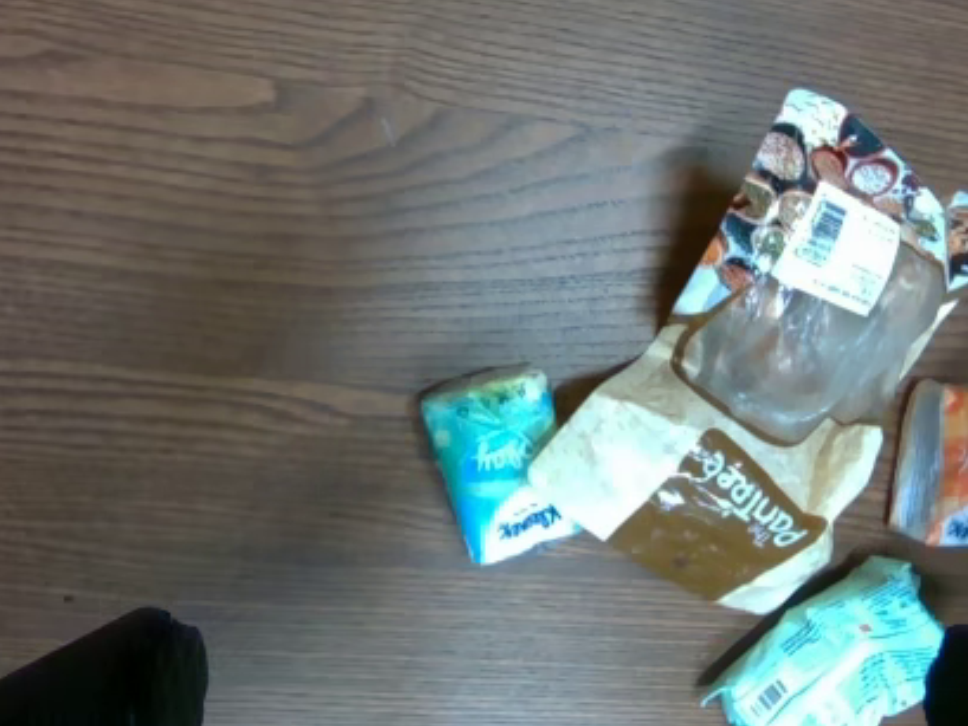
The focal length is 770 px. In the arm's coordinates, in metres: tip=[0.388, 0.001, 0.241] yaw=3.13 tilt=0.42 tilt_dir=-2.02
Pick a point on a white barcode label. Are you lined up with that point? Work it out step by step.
White barcode label: pixel (831, 266)
Spot straight below the gripper: (453, 429)
Gap right in the picture ≈ 0.143 m
Gap up in the picture ≈ 0.066 m
Picture right, in the arm's axes = (cos(yaw), sin(yaw)) = (cos(3.13), sin(3.13)) = (-1.000, 0.012)
Picture up, in the arm's axes = (-sin(yaw), cos(yaw)) = (-0.012, -1.000)
Move = gap right × picture right + gap up × picture up = 0.143 × (-1.000, 0.012) + 0.066 × (-0.012, -1.000) = (-0.144, -0.064) m
Target = tip + move = (0.388, 0.001) + (-0.144, -0.064) = (0.244, -0.063) m
Length of the move = √((-0.144)² + (-0.064)²) = 0.158 m
Lined up (within 0.02 m)? 0.158 ≥ 0.02, so no
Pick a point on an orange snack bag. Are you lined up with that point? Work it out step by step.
Orange snack bag: pixel (964, 445)
Spot straight below the gripper: (453, 429)
Gap right in the picture ≈ 0.231 m
Gap up in the picture ≈ -0.011 m
Picture right, in the arm's axes = (cos(yaw), sin(yaw)) = (cos(3.13), sin(3.13)) = (-1.000, 0.012)
Picture up, in the arm's axes = (-sin(yaw), cos(yaw)) = (-0.012, -1.000)
Move = gap right × picture right + gap up × picture up = 0.231 × (-1.000, 0.012) + (-0.011) × (-0.012, -1.000) = (-0.231, 0.014) m
Target = tip + move = (0.388, 0.001) + (-0.231, 0.014) = (0.157, 0.015) m
Length of the move = √((-0.231)² + 0.014²) = 0.231 m
Lined up (within 0.02 m)? 0.231 ≥ 0.02, so no
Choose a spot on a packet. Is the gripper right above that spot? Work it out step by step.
Packet: pixel (827, 677)
Spot straight below the gripper: (453, 429)
Gap right in the picture ≈ 0.173 m
Gap up in the picture ≈ -0.122 m
Picture right, in the arm's axes = (cos(yaw), sin(yaw)) = (cos(3.13), sin(3.13)) = (-1.000, 0.012)
Picture up, in the arm's axes = (-sin(yaw), cos(yaw)) = (-0.012, -1.000)
Move = gap right × picture right + gap up × picture up = 0.173 × (-1.000, 0.012) + (-0.122) × (-0.012, -1.000) = (-0.172, 0.124) m
Target = tip + move = (0.388, 0.001) + (-0.172, 0.124) = (0.216, 0.125) m
Length of the move = √((-0.172)² + 0.124²) = 0.212 m
Lined up (within 0.02 m)? 0.212 ≥ 0.02, so no
